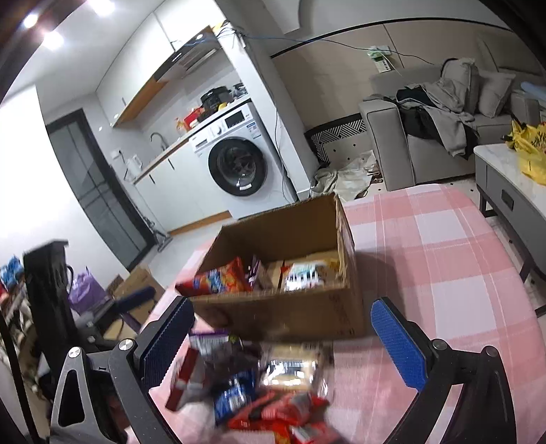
Please identify which of the red snack bag located at (216, 281) and the open cardboard box located at (290, 316) is nearest the camera.
[A] the open cardboard box
[B] the red snack bag
[A] the open cardboard box
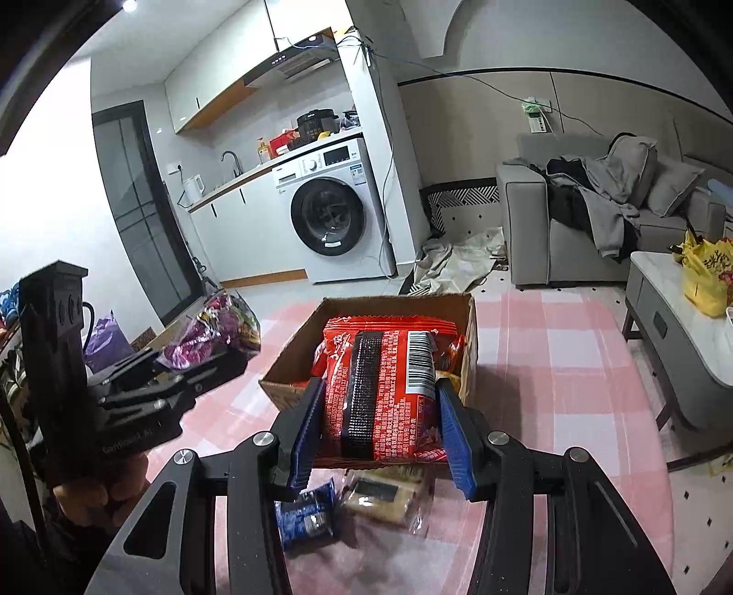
Please identify which of the surface at (353, 392) and the surface at (442, 122) is nearest the camera.
[A] the surface at (353, 392)
[B] the surface at (442, 122)
[A] the surface at (353, 392)
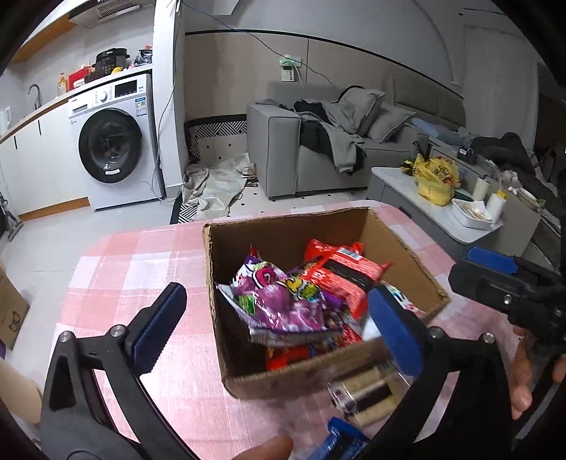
Please identify which of the open cardboard box located at (248, 380) and the grey sofa located at (283, 152) is nearest the camera.
[A] the open cardboard box
[B] the grey sofa
[A] the open cardboard box
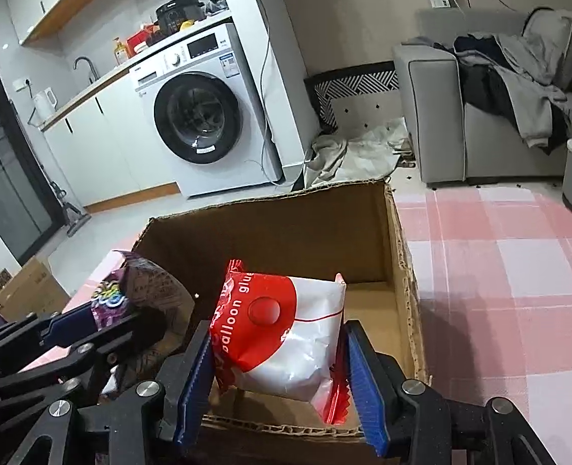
Please identify which of the surface at (138, 281) and the box located at (289, 232) is nearest the camera.
[A] the box located at (289, 232)
[B] the surface at (138, 281)
[B] the surface at (138, 281)
